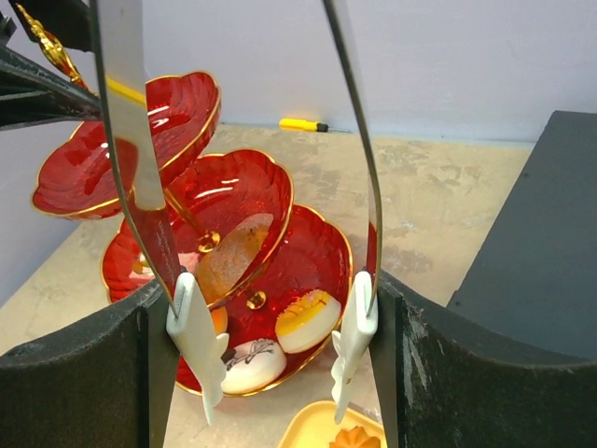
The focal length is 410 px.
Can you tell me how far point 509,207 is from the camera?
380 millimetres

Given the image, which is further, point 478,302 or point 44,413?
point 478,302

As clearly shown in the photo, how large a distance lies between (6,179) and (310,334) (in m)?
0.601

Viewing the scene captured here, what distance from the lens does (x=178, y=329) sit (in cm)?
10.9

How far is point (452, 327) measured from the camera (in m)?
0.085

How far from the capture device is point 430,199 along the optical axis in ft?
1.557

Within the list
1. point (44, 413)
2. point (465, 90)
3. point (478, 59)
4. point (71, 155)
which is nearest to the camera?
point (44, 413)

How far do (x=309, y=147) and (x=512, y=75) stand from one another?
0.915 ft

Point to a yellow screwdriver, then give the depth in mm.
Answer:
(304, 124), 665 mm

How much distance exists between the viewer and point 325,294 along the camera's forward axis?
0.382 m

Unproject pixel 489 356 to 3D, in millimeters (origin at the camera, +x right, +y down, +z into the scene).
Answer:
(31, 22, 68)

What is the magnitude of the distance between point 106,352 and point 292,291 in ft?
1.121

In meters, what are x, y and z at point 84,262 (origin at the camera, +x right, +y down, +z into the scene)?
(-0.343, 0.062, 0.629)

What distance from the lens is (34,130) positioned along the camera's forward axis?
0.666m

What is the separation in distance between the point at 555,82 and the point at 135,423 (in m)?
0.505

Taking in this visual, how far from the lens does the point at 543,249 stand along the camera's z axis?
0.343 m

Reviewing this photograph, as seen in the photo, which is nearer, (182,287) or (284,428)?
(182,287)

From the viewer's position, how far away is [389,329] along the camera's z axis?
0.108m
